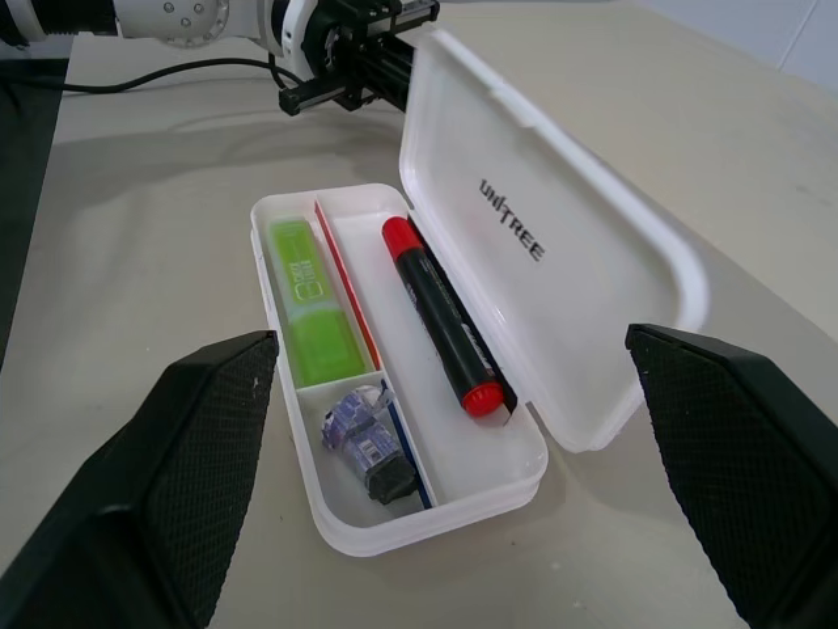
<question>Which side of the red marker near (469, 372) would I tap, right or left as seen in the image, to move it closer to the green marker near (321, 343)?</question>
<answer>right</answer>
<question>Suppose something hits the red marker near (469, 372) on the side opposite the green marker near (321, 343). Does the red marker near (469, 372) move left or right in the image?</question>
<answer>left</answer>
